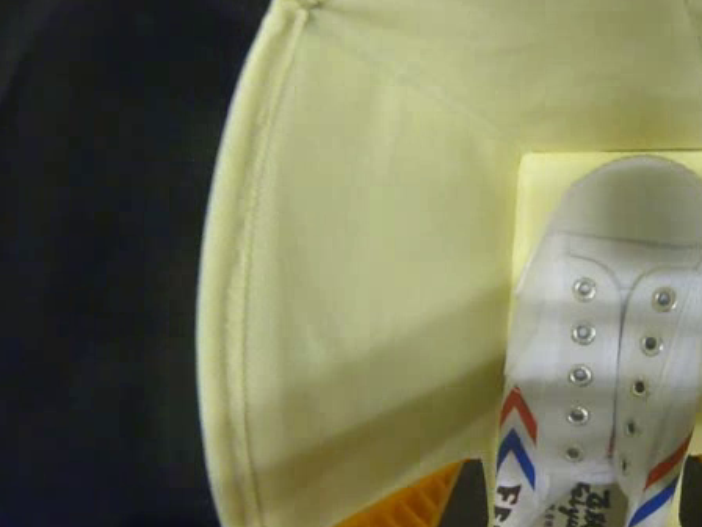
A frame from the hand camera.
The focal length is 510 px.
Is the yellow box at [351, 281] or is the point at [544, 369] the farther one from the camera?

The point at [544, 369]

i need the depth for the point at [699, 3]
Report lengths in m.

0.084 m

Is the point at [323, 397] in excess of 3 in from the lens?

Yes

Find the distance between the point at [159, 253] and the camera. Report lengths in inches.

26.6 in

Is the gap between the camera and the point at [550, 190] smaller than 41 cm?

Yes

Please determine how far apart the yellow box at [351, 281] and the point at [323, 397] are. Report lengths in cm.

4.0 cm

